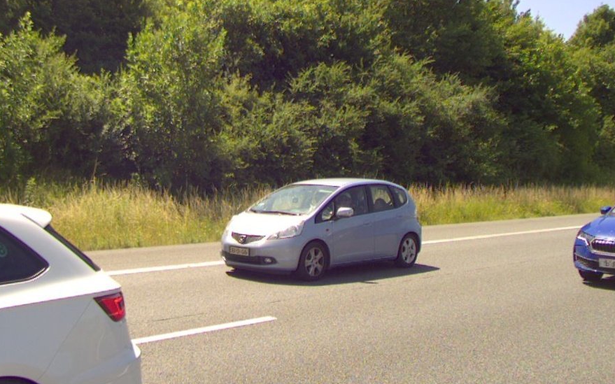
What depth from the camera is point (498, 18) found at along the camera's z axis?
42.8 m

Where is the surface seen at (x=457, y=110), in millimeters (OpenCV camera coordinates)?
(6335, -3378, 31319)

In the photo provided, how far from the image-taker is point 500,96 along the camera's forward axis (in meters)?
33.4

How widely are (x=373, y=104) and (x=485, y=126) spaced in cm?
753

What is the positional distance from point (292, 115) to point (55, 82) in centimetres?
911

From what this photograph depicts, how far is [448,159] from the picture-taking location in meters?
30.6

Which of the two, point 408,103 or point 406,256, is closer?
point 406,256

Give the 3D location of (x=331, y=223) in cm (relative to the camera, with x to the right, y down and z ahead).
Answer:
(33, 46, 1071)

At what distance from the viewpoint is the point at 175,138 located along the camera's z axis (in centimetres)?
2006

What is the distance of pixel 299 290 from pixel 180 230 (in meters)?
7.17

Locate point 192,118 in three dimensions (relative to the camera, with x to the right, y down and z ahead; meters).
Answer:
(-3.26, -2.00, 19.45)

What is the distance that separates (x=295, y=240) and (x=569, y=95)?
32800 mm

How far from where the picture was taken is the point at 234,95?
24385 millimetres

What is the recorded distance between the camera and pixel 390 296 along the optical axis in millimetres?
8986

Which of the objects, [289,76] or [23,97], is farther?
[289,76]

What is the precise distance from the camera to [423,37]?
37.7m

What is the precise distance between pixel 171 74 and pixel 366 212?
1407 centimetres

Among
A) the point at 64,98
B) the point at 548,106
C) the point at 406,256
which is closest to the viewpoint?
the point at 406,256

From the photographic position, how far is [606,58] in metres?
52.9

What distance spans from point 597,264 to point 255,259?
490cm

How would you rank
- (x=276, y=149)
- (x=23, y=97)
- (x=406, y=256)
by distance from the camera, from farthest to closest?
(x=276, y=149), (x=23, y=97), (x=406, y=256)

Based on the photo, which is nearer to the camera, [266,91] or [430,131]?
[266,91]

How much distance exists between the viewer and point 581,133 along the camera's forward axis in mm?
39971
